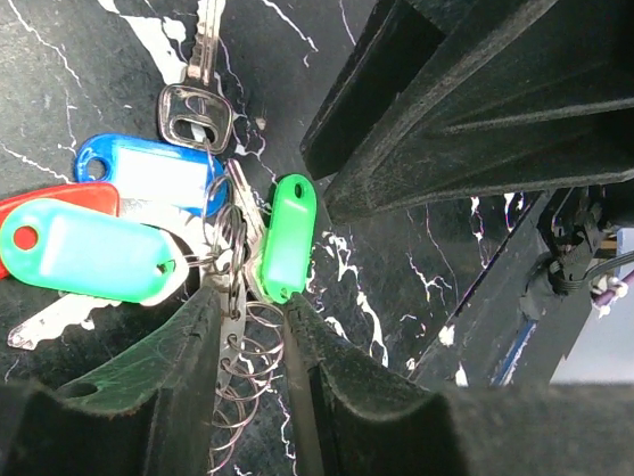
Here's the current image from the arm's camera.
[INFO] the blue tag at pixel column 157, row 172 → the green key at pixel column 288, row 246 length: 5.8 cm
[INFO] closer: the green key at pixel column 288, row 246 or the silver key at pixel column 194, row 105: the silver key
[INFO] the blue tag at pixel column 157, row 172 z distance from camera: 14.9 cm
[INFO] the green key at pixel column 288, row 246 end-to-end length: 4.9 cm
